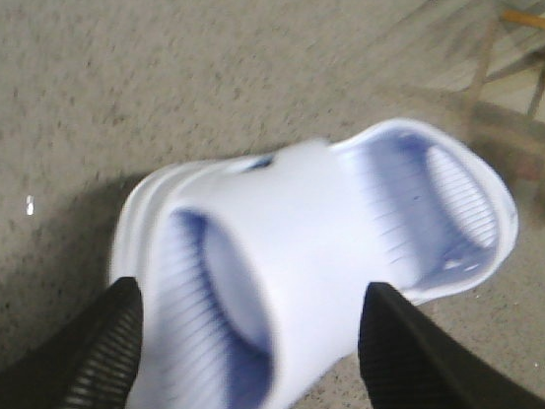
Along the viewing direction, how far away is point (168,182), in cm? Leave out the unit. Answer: 18.9
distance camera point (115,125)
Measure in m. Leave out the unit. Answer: 0.226
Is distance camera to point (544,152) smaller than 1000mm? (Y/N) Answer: Y
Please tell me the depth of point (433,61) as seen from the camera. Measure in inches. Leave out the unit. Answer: 22.0
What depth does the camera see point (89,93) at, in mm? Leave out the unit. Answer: 222
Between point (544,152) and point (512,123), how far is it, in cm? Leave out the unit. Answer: 8.9
